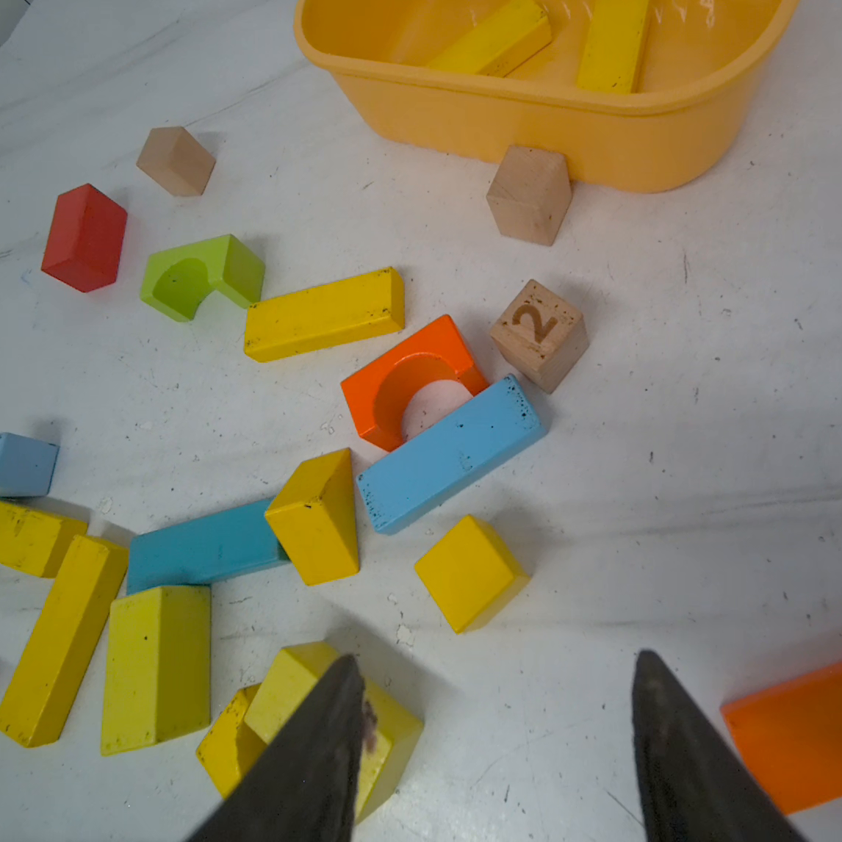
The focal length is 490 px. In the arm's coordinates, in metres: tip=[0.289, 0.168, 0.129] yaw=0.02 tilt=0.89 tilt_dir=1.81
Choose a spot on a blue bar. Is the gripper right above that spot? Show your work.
Blue bar: at (494, 427)
Where the gripper would land: (567, 651)
Error right in the picture ≈ -0.025 m
Error up in the picture ≈ 0.084 m
Picture right, in the arm's axes = (cos(yaw), sin(yaw)) = (cos(0.02), sin(0.02)) = (1.000, 0.020)
Picture up, in the arm's axes = (-sin(yaw), cos(yaw)) = (-0.020, 1.000)
Move = error right × picture right + error up × picture up = -0.025 × (1.000, 0.020) + 0.084 × (-0.020, 1.000) = (-0.027, 0.084) m
Goal = tip + move = (0.289, 0.168) + (-0.027, 0.084) = (0.262, 0.252) m
Length of the move = √((-0.027)² + 0.084²) = 0.088 m
Lined up (within 0.02 m)? 0.088 ≥ 0.02, so no
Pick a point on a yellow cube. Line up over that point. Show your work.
Yellow cube: at (470, 571)
Where the gripper would land: (567, 651)
Error right in the picture ≈ -0.031 m
Error up in the picture ≈ 0.026 m
Picture right, in the arm's axes = (cos(yaw), sin(yaw)) = (cos(0.02), sin(0.02)) = (1.000, 0.020)
Picture up, in the arm's axes = (-sin(yaw), cos(yaw)) = (-0.020, 1.000)
Move = error right × picture right + error up × picture up = -0.031 × (1.000, 0.020) + 0.026 × (-0.020, 1.000) = (-0.032, 0.025) m
Goal = tip + move = (0.289, 0.168) + (-0.032, 0.025) = (0.257, 0.193) m
Length of the move = √((-0.032)² + 0.025²) = 0.041 m
Lined up already (within 0.02 m)? 0.041 ≥ 0.02, so no
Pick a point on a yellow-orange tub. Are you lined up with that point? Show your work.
Yellow-orange tub: at (382, 13)
Where the gripper would land: (567, 651)
Error right in the picture ≈ -0.092 m
Error up in the picture ≈ 0.337 m
Picture right, in the arm's axes = (cos(yaw), sin(yaw)) = (cos(0.02), sin(0.02)) = (1.000, 0.020)
Picture up, in the arm's axes = (-sin(yaw), cos(yaw)) = (-0.020, 1.000)
Move = error right × picture right + error up × picture up = -0.092 × (1.000, 0.020) + 0.337 × (-0.020, 1.000) = (-0.099, 0.335) m
Goal = tip + move = (0.289, 0.168) + (-0.099, 0.335) = (0.190, 0.503) m
Length of the move = √((-0.099)² + 0.335²) = 0.349 m
Lined up (within 0.02 m)? 0.349 ≥ 0.02, so no
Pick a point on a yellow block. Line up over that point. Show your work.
Yellow block: at (54, 663)
Where the gripper would land: (567, 651)
Error right in the picture ≈ -0.254 m
Error up in the picture ≈ -0.010 m
Picture right, in the arm's axes = (cos(yaw), sin(yaw)) = (cos(0.02), sin(0.02)) = (1.000, 0.020)
Picture up, in the arm's axes = (-sin(yaw), cos(yaw)) = (-0.020, 1.000)
Move = error right × picture right + error up × picture up = -0.254 × (1.000, 0.020) + (-0.010) × (-0.020, 1.000) = (-0.254, -0.015) m
Goal = tip + move = (0.289, 0.168) + (-0.254, -0.015) = (0.035, 0.153) m
Length of the move = √((-0.254)² + (-0.015)²) = 0.254 m
Lined up already (within 0.02 m)? 0.254 ≥ 0.02, so no
